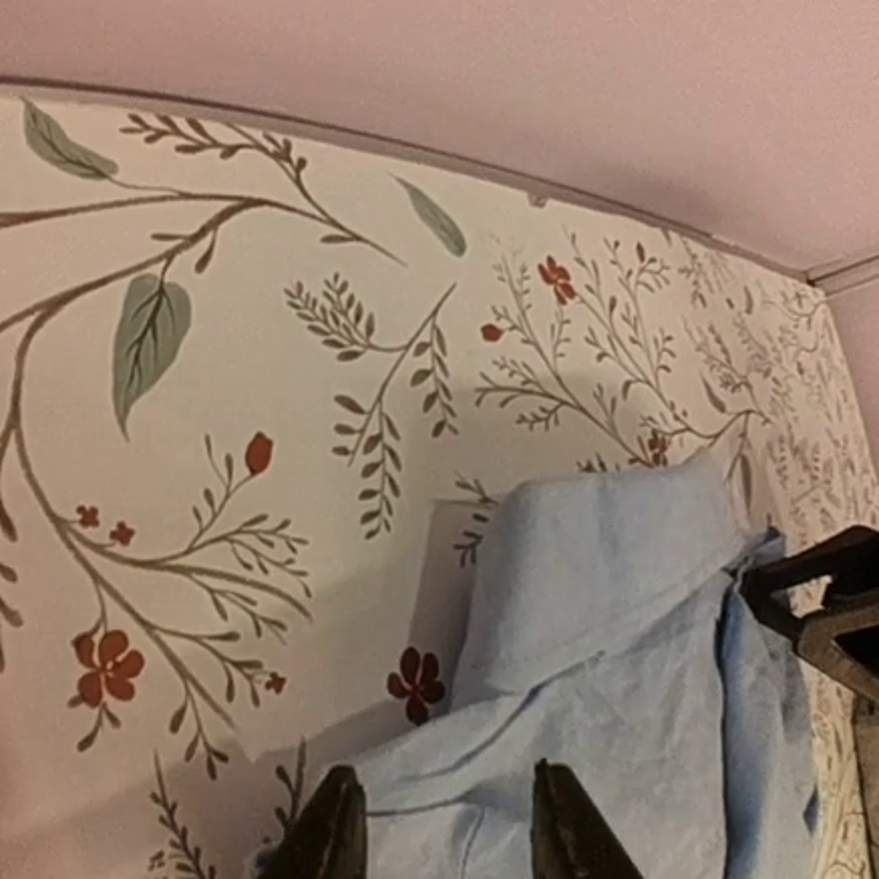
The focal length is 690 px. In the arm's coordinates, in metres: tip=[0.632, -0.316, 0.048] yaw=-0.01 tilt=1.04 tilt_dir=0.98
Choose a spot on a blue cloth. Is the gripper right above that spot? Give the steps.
Blue cloth: pixel (602, 614)
Going straight down, the gripper lands at: (296, 762)
Gap right in the picture ≈ 0.072 m
Gap up in the picture ≈ 0.034 m
Picture right, in the arm's axes = (cos(yaw), sin(yaw)) = (cos(-0.01), sin(-0.01)) = (1.000, -0.010)
Picture up, in the arm's axes = (-sin(yaw), cos(yaw)) = (0.010, 1.000)
Move = gap right * picture right + gap up * picture up = 0.072 * (1.000, -0.010) + 0.034 * (0.010, 1.000) = (0.072, 0.033) m
New position = tip + move = (0.632, -0.316) + (0.072, 0.033) = (0.704, -0.283) m
Length of the move = sqrt(0.072^2 + 0.033^2) = 0.079 m
Lined up (within 0.02 m)? 0.079 >= 0.02, so no
